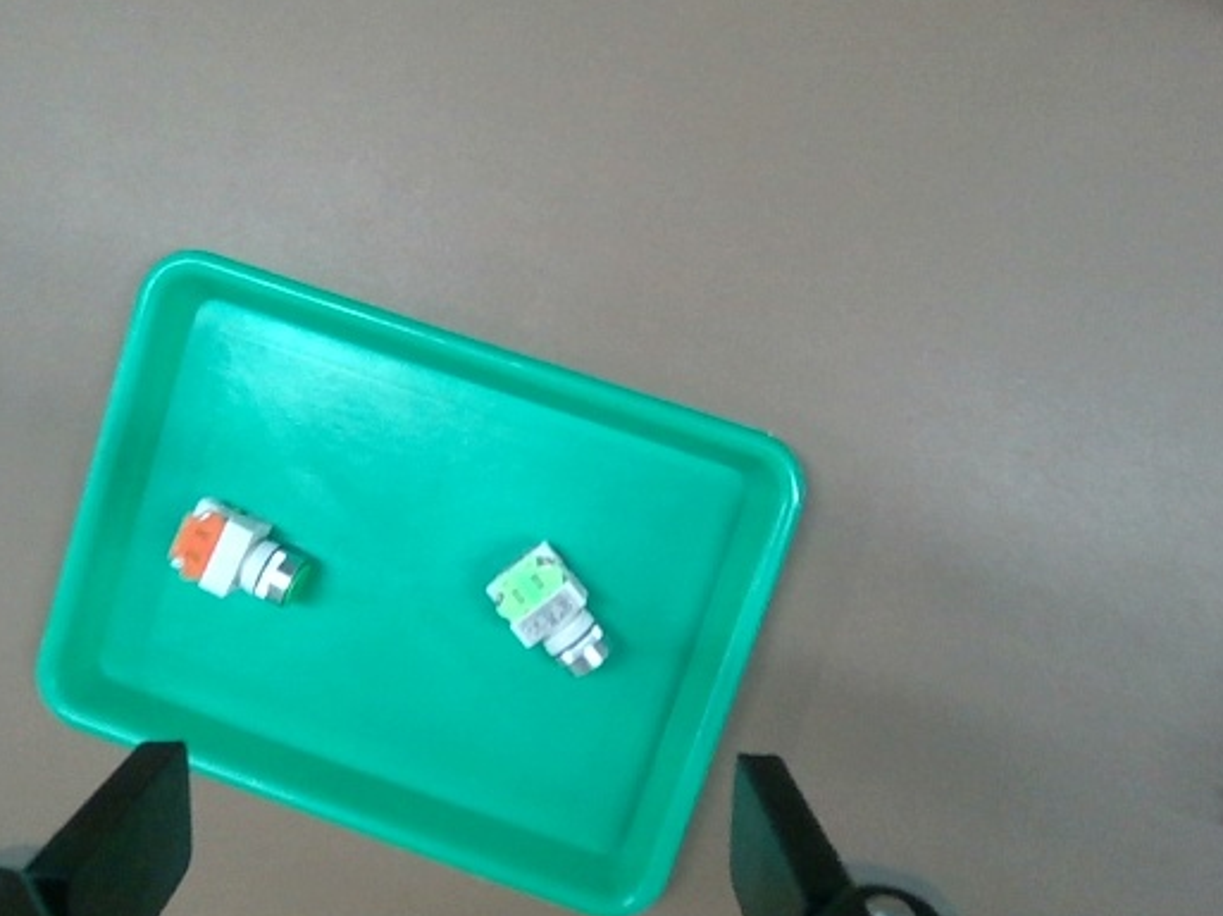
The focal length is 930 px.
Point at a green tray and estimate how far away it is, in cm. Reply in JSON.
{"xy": [408, 452], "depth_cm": 47.1}
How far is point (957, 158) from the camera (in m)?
0.441
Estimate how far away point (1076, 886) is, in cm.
46.3
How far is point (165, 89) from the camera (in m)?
0.467
